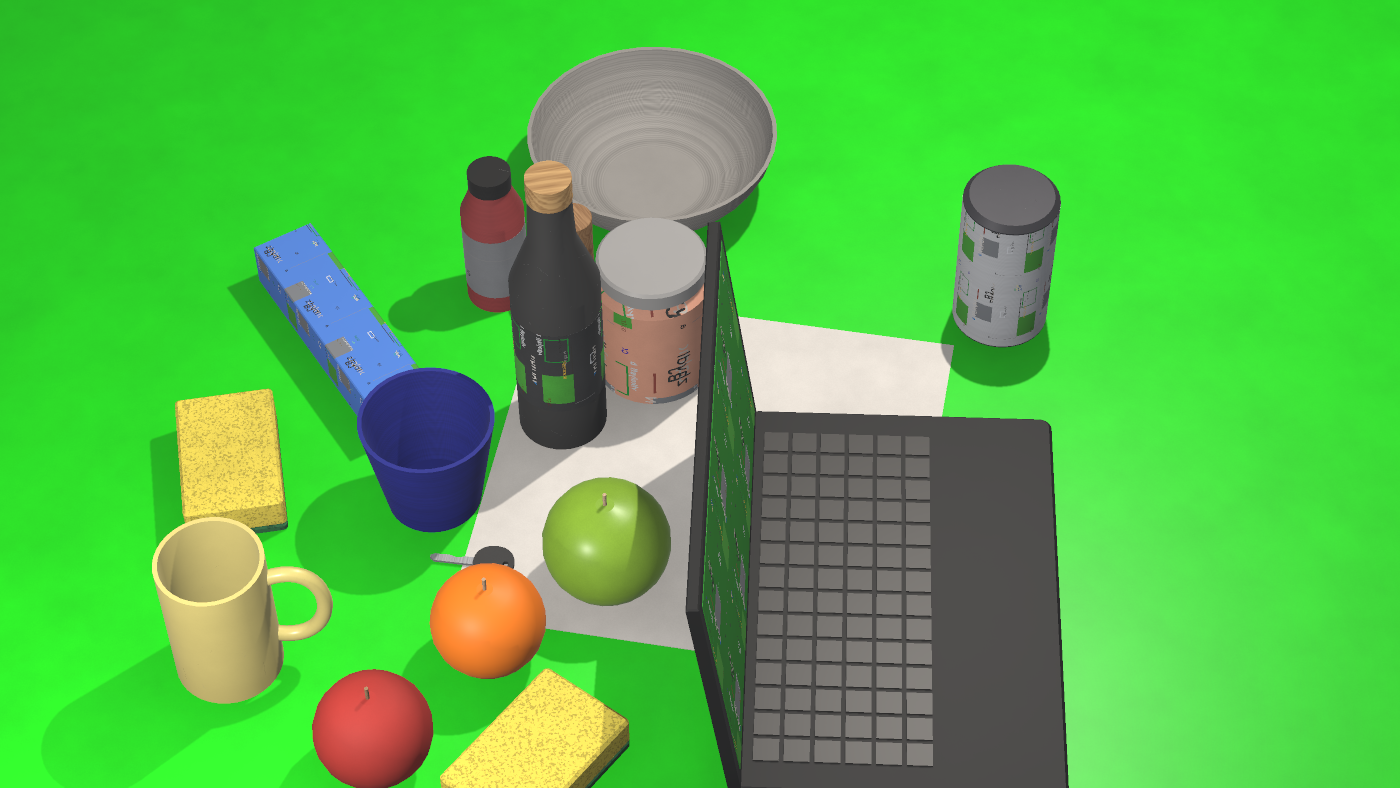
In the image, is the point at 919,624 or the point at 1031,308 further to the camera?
the point at 1031,308

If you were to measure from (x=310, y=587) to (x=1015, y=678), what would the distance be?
445 mm

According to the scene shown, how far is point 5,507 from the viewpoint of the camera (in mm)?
1911

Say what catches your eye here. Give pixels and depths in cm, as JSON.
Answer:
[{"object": "laptop", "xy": [870, 587], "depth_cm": 184.7}, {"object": "sponge", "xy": [232, 459], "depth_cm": 189.7}]

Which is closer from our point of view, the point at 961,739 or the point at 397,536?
the point at 961,739

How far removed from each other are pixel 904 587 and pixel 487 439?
0.286 metres

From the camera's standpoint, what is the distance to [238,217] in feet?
6.839

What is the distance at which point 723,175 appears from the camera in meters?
2.099

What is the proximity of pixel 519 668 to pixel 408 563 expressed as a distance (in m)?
0.128

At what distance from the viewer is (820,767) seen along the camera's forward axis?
175.9 centimetres

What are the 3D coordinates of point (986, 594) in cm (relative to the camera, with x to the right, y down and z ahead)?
(18.5, 12.9, 184.4)

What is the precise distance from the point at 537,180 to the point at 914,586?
35.8 cm

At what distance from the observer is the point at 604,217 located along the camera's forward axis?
200.9 centimetres

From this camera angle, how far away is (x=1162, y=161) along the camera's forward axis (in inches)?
83.35

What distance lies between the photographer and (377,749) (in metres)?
1.718

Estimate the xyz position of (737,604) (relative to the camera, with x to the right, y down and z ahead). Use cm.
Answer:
(2.3, 13.1, 178.0)

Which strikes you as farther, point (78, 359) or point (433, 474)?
point (78, 359)

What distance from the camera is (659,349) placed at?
1.916 meters
